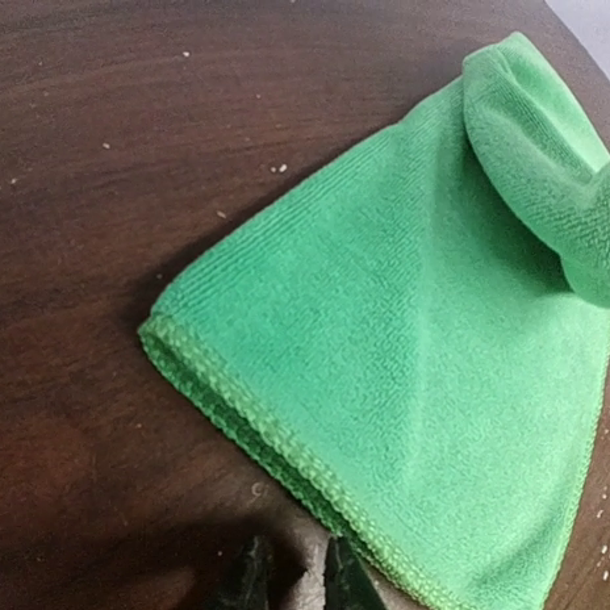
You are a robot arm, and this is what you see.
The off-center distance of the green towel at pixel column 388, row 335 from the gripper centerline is 2.6 centimetres to the right.
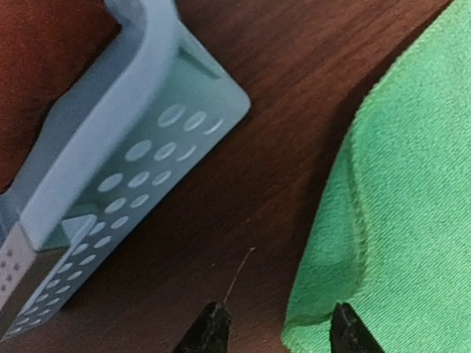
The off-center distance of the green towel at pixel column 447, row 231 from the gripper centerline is 6.5 centimetres to the right.
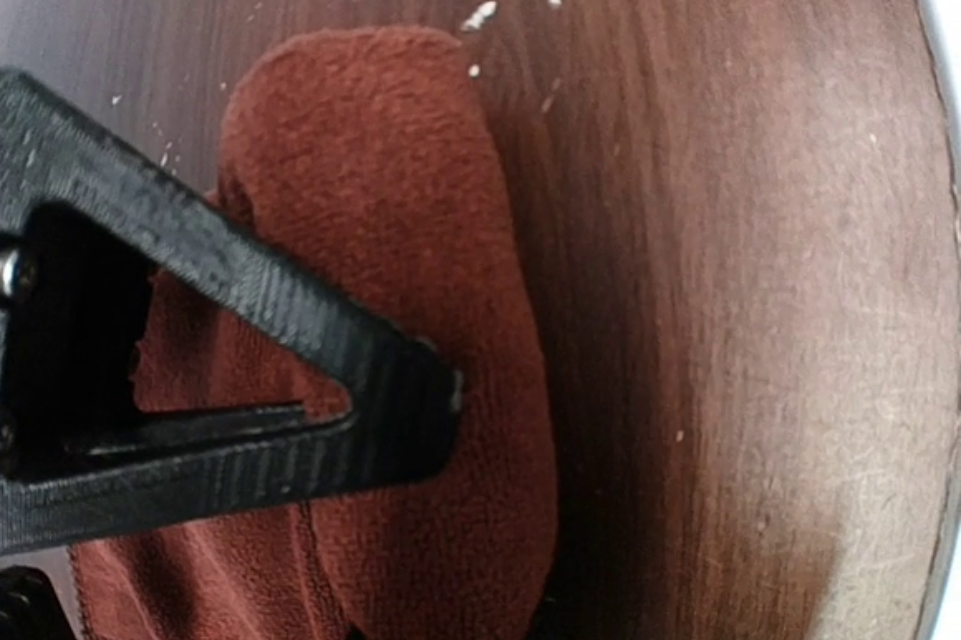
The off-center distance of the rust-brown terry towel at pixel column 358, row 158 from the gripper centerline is 1.3 centimetres to the left.
